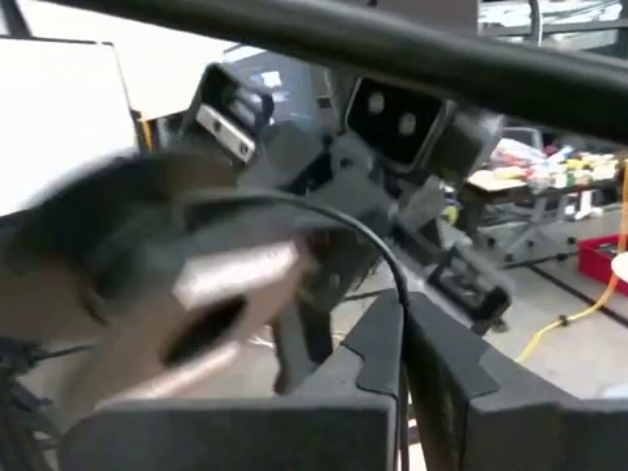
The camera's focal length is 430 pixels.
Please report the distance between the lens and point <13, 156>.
Seen from the camera, point <13, 156> lies at a depth of 2.40 m.
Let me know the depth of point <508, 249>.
The distance between the lens and point <508, 249> is 3.16 m.
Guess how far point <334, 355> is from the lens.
Point <334, 355> sits 0.07 m from the camera.
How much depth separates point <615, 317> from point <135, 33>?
From the camera, point <135, 33> is more distant than point <615, 317> by 0.69 m.
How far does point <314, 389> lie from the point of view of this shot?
Judging by eye, point <314, 389> is 0.06 m from the camera.
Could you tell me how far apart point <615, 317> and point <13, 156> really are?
Taking depth into account, point <615, 317> and point <13, 156> are 3.36 m apart.
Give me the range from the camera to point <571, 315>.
Seen from the camera, point <571, 315> lies at a depth of 2.24 m.
